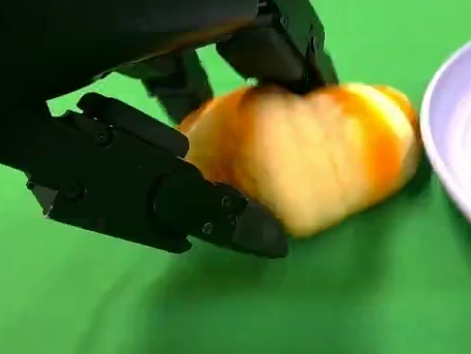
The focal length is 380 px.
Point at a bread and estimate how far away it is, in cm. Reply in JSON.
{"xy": [309, 155], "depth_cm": 13.3}
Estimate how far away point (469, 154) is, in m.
0.148
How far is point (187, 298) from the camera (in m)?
0.141
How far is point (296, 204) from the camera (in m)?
0.131
